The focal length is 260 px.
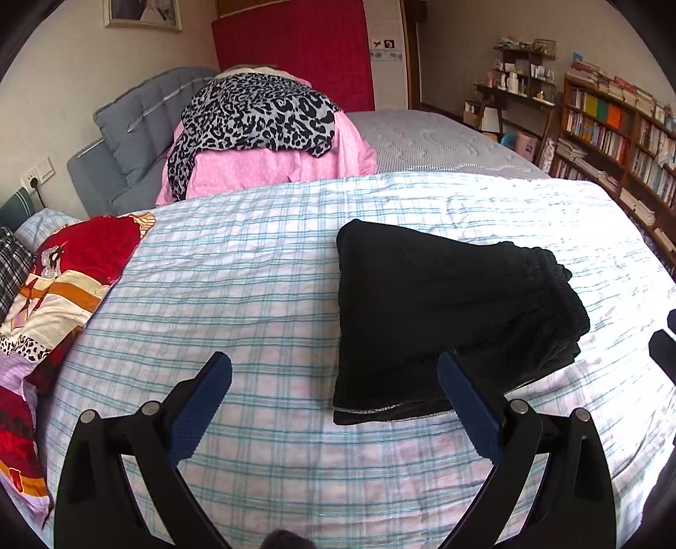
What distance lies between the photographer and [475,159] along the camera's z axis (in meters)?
1.073

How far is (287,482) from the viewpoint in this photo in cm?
16.8

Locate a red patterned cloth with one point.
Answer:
(85, 253)

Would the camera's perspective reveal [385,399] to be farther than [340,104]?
No

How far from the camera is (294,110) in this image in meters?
0.696

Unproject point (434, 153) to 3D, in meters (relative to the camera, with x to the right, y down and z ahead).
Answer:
(0.510, -0.638, 1.141)

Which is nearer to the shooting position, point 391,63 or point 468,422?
point 468,422

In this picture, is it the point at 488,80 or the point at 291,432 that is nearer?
the point at 291,432

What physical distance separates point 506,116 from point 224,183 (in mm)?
3413

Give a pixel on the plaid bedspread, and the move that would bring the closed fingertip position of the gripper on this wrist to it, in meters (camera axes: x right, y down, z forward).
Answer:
(237, 295), offset (-0.131, -0.011, 0.203)

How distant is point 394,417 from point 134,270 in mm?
479

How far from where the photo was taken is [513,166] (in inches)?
40.02

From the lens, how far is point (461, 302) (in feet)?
0.724

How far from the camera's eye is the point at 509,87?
1.710m

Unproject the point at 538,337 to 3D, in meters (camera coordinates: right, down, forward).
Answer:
(0.186, 0.053, 0.178)

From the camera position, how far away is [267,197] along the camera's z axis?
477 mm

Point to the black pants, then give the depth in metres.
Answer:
(444, 295), 0.229 metres

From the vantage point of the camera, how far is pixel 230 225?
43.2 centimetres

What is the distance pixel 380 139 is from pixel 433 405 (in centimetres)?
148.5

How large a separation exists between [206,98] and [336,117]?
70.8cm
